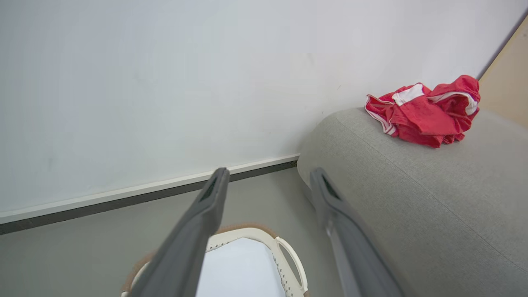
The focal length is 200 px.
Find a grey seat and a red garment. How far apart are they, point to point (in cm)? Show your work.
Grey seat: at (439, 198), depth ≈ 37.0 cm
Red garment: at (426, 116), depth ≈ 43.0 cm
Gap across the image ≈ 17.0 cm
Depth gap = 43.0 - 37.0 = 6.0 cm
Total distance = sqrt(gap across the image^2 + depth gap^2) = sqrt(17.0^2 + 6.0^2) = 18.0 cm
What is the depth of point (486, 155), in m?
0.45
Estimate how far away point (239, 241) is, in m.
0.47
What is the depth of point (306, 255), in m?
0.58
